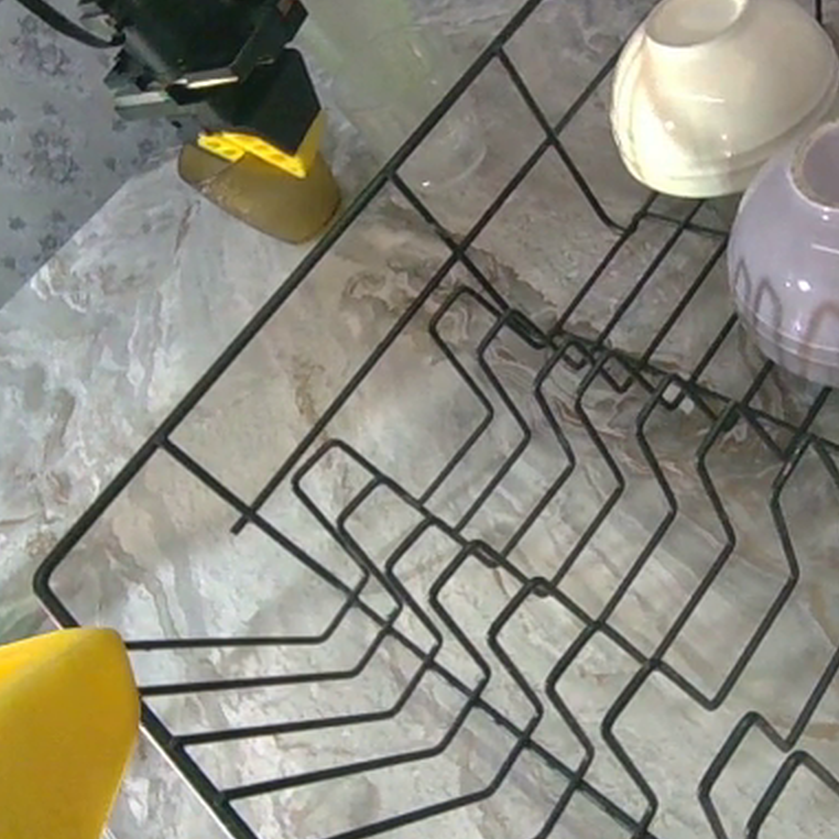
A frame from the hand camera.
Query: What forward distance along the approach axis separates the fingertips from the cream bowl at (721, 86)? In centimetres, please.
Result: 31.9
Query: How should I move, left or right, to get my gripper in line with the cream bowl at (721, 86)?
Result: right
